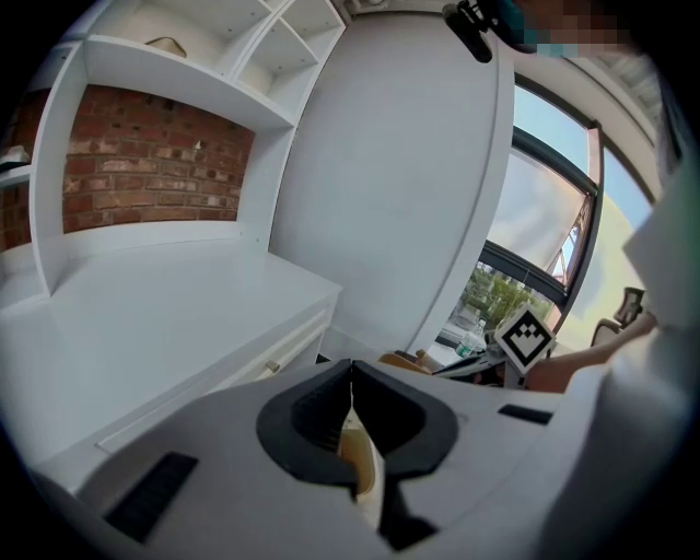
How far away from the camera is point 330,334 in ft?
3.318

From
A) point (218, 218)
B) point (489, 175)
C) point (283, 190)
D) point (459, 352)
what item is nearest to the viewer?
point (489, 175)

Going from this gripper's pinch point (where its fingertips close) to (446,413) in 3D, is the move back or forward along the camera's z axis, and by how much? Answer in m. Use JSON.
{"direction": "back", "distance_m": 0.067}

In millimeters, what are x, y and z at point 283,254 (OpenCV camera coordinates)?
(-430, -155, 1034)

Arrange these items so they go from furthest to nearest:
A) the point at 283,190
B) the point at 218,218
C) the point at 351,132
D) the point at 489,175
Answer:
the point at 283,190 > the point at 351,132 > the point at 218,218 > the point at 489,175

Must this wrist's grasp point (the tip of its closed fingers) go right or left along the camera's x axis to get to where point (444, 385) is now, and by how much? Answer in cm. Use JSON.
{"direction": "right", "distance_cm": 3.6}

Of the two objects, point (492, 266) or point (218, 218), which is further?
point (492, 266)

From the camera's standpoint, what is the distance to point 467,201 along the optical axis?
628 millimetres

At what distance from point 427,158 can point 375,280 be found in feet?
2.183

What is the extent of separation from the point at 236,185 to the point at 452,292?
1206mm

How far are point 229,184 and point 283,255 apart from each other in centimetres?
52.9

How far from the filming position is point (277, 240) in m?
1.033

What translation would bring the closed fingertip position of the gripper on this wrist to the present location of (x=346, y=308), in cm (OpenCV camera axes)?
(-2.7, 12.8, 83.9)

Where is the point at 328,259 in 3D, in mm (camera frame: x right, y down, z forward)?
(-118, -103, 925)

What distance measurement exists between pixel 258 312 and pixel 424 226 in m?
0.749

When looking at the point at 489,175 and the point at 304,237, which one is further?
the point at 304,237

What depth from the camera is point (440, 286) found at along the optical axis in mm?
753

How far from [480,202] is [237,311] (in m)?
0.967

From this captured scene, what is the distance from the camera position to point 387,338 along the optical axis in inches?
35.34

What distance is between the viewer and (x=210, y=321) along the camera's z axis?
0.238 metres

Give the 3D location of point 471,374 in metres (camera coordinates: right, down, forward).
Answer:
(0.173, 0.137, 0.182)

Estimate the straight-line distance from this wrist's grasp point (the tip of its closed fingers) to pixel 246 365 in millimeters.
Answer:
246

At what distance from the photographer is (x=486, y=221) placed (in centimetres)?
60.7

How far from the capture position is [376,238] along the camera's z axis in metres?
0.811

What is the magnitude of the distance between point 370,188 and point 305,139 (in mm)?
548

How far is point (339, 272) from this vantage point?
3.014ft
